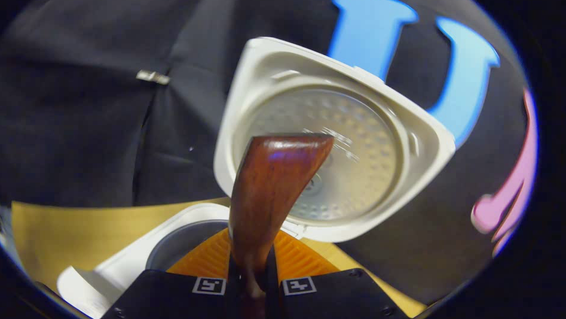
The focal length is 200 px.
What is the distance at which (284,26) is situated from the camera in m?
0.305

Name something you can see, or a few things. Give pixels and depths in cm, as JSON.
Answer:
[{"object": "spoon", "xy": [269, 194], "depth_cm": 7.6}]

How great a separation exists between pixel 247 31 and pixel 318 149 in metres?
0.425

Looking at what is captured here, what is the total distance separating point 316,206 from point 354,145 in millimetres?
96

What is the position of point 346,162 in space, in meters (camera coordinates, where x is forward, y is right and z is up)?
(0.193, 0.066, -0.004)

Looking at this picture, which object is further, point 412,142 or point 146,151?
point 146,151

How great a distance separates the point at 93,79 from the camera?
35.6 centimetres

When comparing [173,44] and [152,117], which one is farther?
[152,117]

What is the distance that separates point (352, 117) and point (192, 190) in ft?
2.127

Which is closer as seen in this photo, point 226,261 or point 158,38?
point 226,261

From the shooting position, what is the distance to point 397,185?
176 millimetres

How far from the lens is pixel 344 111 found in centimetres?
16.7

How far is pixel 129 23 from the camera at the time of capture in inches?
10.62

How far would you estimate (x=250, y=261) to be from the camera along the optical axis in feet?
0.288

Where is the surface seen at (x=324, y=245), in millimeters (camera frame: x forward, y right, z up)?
(504, 131, -280)

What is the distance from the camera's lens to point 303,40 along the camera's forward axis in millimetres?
303

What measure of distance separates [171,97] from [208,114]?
14.4cm

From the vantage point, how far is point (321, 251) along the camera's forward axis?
48.2cm
